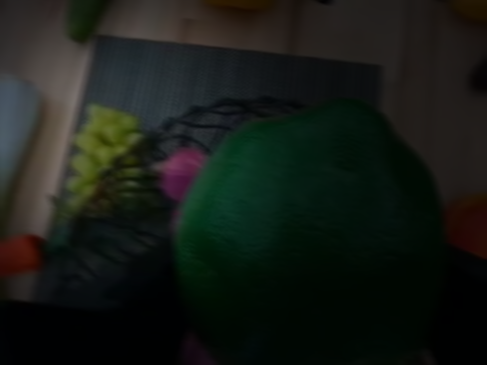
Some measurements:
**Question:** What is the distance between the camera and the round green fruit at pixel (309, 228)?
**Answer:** About 6.3cm from the camera.

